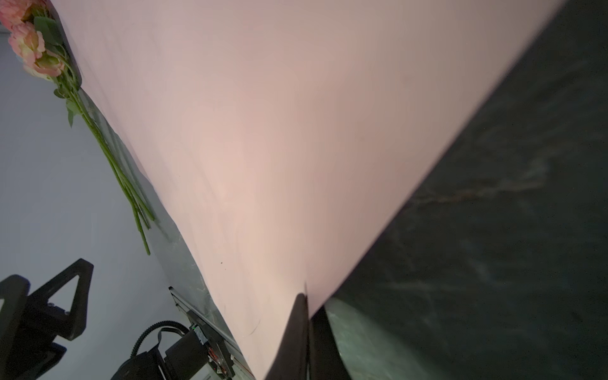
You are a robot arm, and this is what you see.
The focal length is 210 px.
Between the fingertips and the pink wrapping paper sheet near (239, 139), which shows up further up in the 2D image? In the 2D image, the pink wrapping paper sheet near (239, 139) appears further up.
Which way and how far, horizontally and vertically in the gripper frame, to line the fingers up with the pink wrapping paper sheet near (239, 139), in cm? Move 2.5 centimeters left and 6.4 centimeters up.
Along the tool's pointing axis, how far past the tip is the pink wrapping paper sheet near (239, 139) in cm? Looks like 2.0 centimeters.
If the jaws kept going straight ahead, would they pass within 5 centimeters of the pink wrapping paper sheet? no
